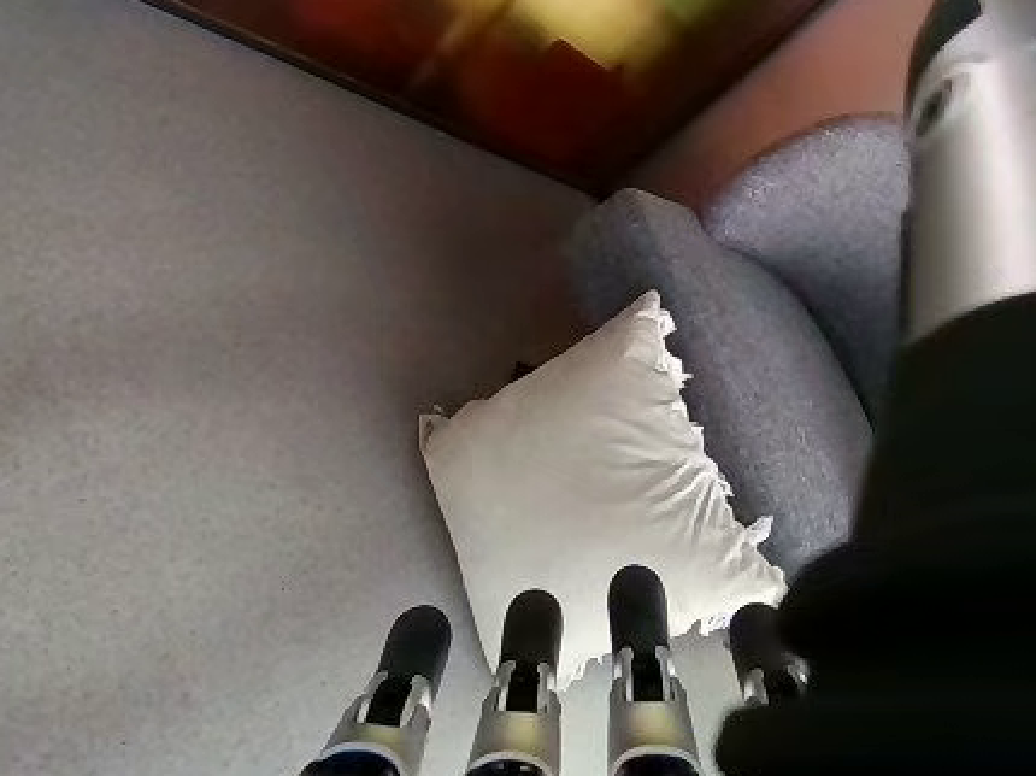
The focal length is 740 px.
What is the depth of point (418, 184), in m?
1.37
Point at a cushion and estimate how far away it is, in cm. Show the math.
Pixel: (574, 478)
Edge pixels: (461, 562), (704, 450)
Apparent size = √((704 - 461)² + (562 - 450)²) = 268 px
True size ≈ 35.7 cm
Depth = focal length × true size / apparent size = 740 × 35.7 / 268 = 98.6 cm
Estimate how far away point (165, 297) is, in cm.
90.3
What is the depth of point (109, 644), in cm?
71.8
